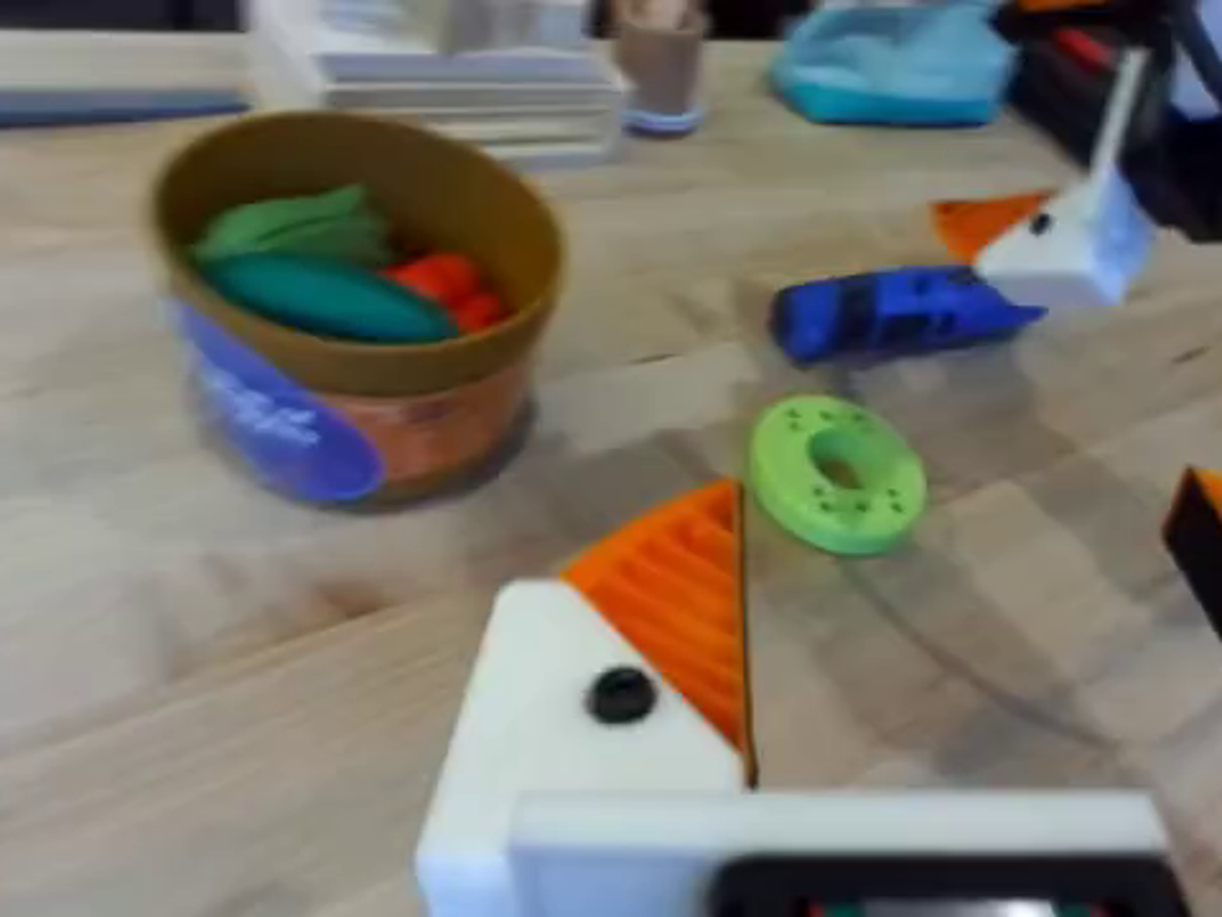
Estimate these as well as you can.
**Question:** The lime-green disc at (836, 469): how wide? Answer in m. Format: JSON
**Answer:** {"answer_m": 0.087}

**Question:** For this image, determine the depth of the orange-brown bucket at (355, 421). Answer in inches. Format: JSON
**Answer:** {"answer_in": 12.5}

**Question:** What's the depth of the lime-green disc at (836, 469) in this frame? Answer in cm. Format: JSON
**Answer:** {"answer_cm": 46.6}

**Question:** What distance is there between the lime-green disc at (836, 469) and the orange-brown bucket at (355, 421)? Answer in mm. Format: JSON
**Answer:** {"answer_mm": 234}

